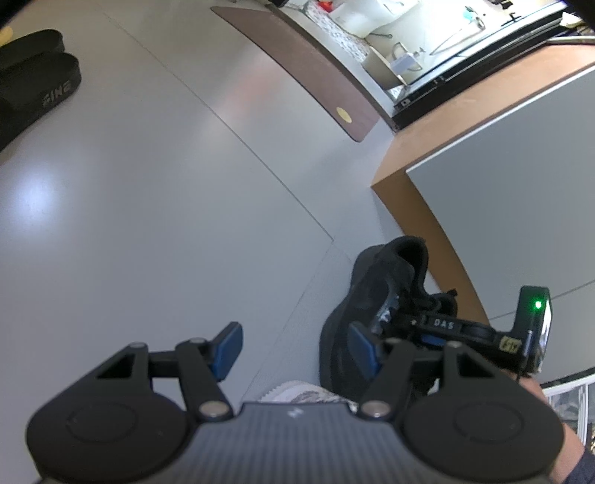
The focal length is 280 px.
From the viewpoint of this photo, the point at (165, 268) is 25.0 centimetres away.
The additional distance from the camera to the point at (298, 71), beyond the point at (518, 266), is 9.7 centimetres.
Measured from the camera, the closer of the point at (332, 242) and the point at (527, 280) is the point at (332, 242).
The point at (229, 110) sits 37.9 centimetres from the camera.
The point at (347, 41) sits 126.5 centimetres from the camera.
